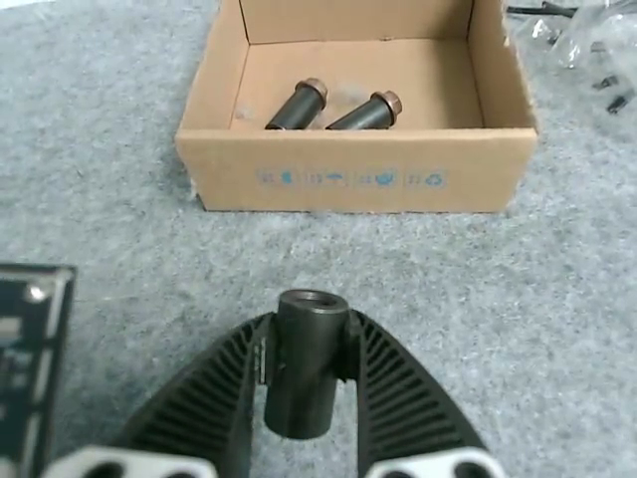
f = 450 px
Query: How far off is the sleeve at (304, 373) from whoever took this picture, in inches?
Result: 4.6 in
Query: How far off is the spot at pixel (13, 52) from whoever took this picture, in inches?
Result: 12.9 in
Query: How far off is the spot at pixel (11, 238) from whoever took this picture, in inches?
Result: 9.0 in
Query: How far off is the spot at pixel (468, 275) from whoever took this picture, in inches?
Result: 7.8 in
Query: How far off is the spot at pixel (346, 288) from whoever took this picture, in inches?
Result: 7.8 in
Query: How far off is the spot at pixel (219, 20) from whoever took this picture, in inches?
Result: 9.6 in
